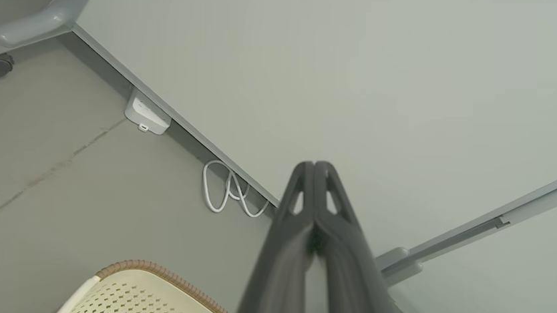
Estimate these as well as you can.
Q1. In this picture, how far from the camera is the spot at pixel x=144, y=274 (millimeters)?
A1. It's about 452 millimeters away.

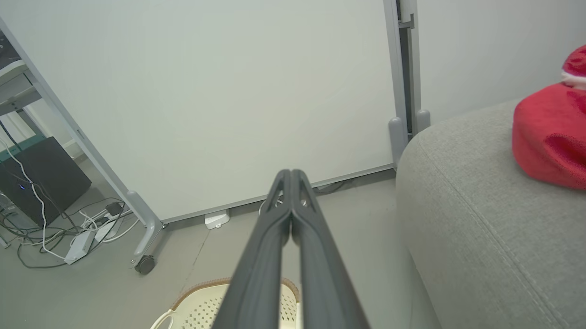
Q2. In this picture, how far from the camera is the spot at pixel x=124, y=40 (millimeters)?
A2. It's about 591 millimeters away.

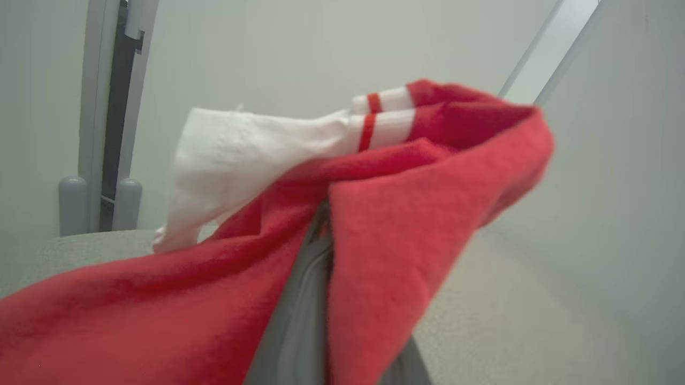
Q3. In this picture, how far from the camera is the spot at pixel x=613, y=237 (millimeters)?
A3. It's about 650 millimeters away.

